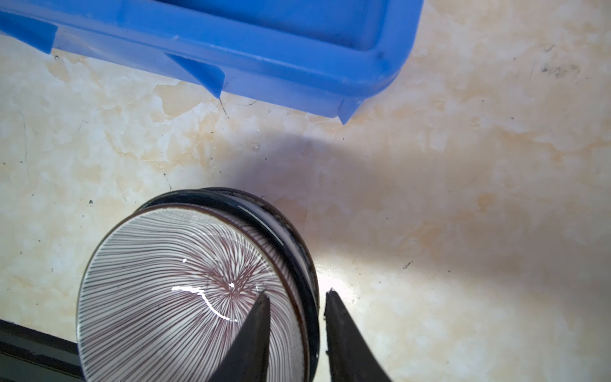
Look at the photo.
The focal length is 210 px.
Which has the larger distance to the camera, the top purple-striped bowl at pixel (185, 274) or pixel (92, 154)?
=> pixel (92, 154)
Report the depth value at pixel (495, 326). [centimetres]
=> around 16.4 cm
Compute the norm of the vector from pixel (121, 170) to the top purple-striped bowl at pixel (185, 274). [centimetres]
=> around 12.0 cm
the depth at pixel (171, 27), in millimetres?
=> around 80 mm
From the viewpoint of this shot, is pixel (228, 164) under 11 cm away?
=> no
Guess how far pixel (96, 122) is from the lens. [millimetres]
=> around 189 mm
